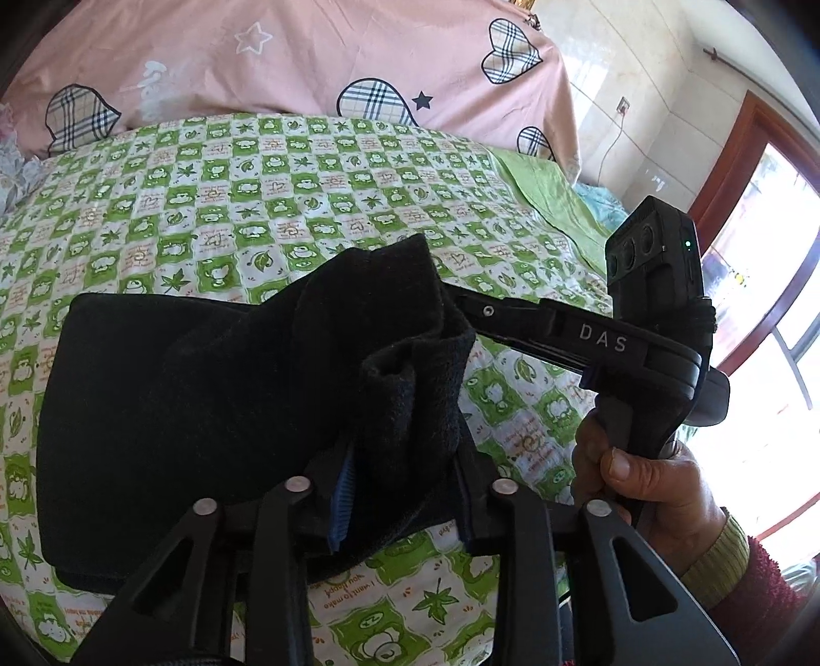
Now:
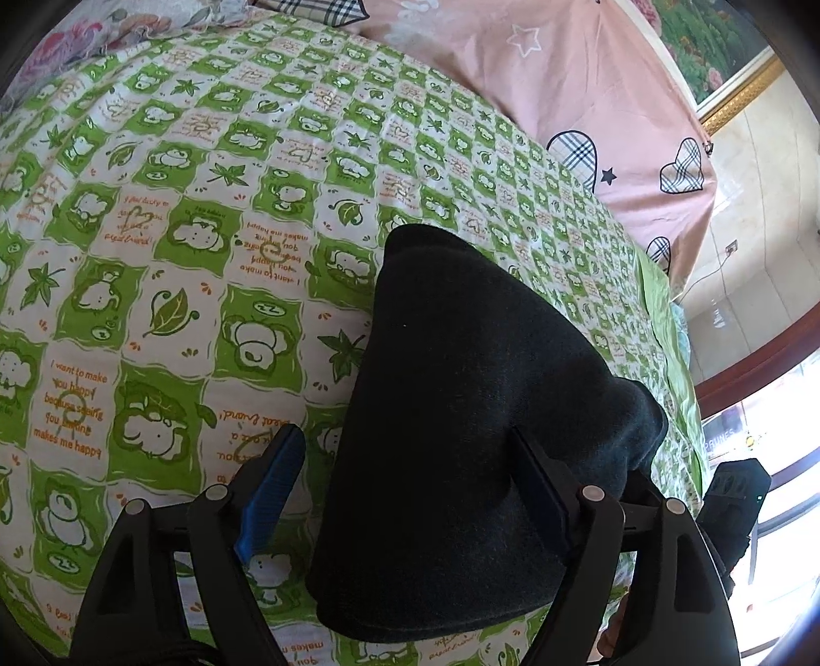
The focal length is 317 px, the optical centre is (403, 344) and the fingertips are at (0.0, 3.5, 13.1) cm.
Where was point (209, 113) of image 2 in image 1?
[22, 283]
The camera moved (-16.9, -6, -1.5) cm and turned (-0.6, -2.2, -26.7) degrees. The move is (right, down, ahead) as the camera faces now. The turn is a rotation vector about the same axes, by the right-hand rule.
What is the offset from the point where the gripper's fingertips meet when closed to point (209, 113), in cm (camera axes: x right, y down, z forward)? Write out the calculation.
Same point in image 1: (22, 283)
Lens distortion: too large to triangulate
Depth by eye ≈ 15.0 cm
Right of the camera ≈ -14.0 cm
Down from the camera ≈ -16.7 cm
Offset = (right, down, depth) − fingertips = (-14.0, -16.7, 15.0) − (0.0, 3.5, 13.1) = (-14.0, -20.2, 1.9) cm
Would the fingertips close on that exact spot? no
